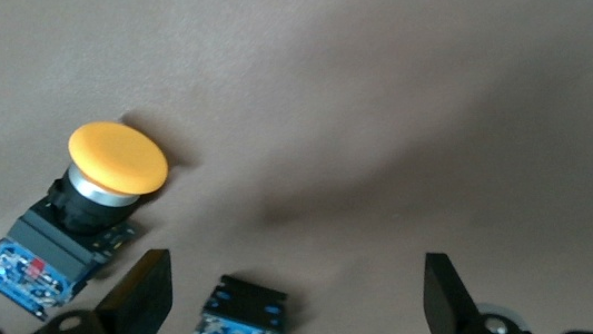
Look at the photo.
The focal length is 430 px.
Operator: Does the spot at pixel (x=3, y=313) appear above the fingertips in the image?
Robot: No.
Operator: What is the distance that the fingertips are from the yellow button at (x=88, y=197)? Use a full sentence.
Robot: Right now, the yellow button at (x=88, y=197) is 79 millimeters from the gripper tips.
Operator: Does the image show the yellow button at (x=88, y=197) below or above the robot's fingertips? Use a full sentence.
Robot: The yellow button at (x=88, y=197) appears above the robot's fingertips in the image.
